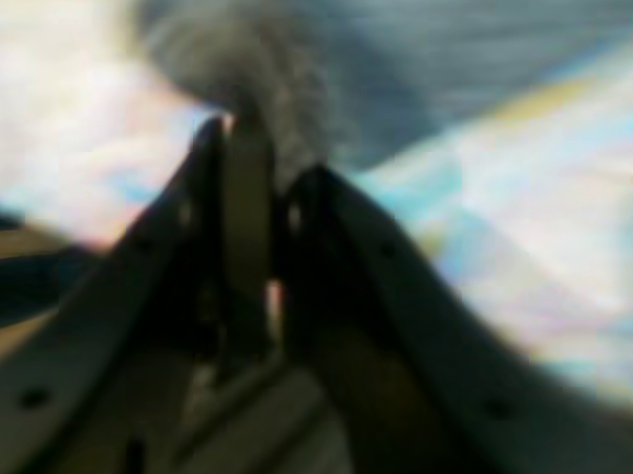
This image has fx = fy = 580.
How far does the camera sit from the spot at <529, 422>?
about 2.3 inches
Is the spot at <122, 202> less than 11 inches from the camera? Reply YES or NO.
YES
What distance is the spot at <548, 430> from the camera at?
about 2.3 inches
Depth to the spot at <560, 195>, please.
about 5.9 inches
